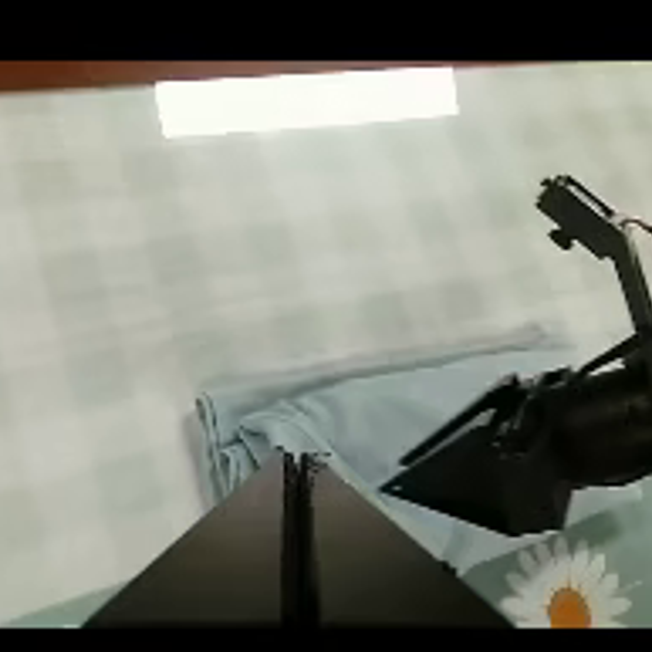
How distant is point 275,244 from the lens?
63.9 centimetres

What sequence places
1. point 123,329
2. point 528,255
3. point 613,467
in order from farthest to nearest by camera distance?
1. point 528,255
2. point 123,329
3. point 613,467

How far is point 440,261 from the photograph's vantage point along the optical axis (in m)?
0.695

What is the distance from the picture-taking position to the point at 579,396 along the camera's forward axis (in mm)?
449

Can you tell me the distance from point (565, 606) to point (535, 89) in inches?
19.42

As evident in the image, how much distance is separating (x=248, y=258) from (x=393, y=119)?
210 mm

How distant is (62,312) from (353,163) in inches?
11.09

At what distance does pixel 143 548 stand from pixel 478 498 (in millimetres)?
215

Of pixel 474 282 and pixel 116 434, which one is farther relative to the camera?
pixel 474 282

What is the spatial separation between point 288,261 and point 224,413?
0.139 meters

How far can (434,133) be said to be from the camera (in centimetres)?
74.8

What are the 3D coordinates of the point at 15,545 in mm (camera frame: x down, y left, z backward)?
(133, 188, -484)

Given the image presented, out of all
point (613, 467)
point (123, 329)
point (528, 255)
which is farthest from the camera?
point (528, 255)

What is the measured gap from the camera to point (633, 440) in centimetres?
43.3

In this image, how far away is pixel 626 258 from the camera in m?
0.455

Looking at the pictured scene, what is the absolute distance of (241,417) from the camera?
22.54 inches

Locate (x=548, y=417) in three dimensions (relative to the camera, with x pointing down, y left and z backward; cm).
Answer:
(5.1, -12.4, -45.3)

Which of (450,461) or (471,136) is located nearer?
(450,461)

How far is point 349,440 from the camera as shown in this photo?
599mm

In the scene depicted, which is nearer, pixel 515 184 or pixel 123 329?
pixel 123 329

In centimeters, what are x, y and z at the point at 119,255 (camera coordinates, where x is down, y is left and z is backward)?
(-5.1, 14.9, -58.5)

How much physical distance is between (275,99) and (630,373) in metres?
0.391

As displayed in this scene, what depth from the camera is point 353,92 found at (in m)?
0.730
